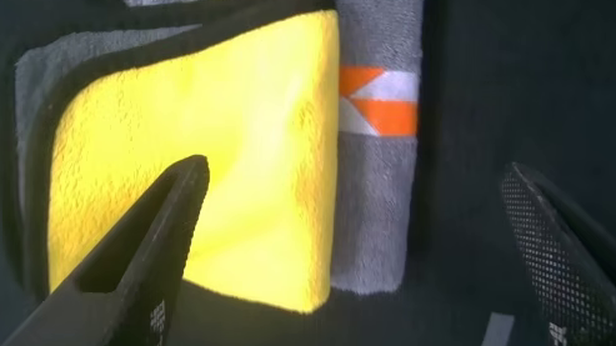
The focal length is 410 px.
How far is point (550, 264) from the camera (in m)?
0.098
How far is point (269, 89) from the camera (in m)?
0.177
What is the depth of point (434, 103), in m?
0.224
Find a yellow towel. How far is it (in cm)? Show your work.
Pixel: (235, 103)
Opposite edges: (54, 145), (335, 162)
Apparent size = √((335 − 54)² + (162 − 145)²) = 282 px
Real size ≈ 12.4 cm
Distance = focal length × real size ÷ apparent size = 410 × 12.4 ÷ 282 = 18.0 cm
